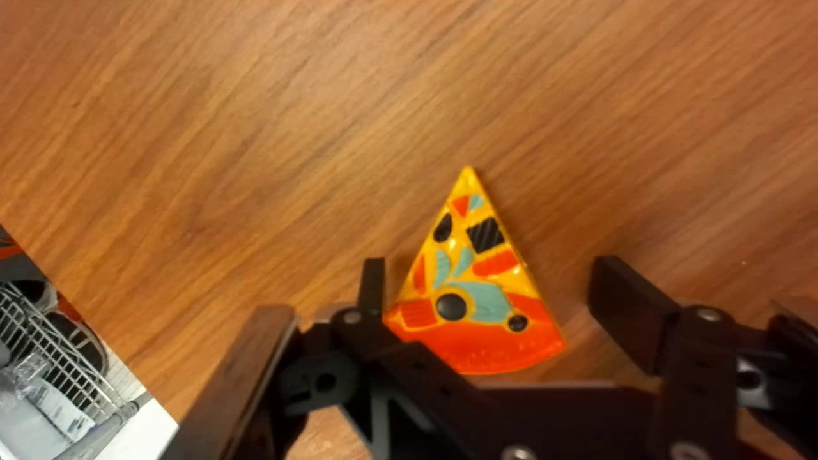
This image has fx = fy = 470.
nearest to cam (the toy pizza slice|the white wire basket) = toy pizza slice
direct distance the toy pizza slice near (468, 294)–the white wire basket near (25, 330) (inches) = 50
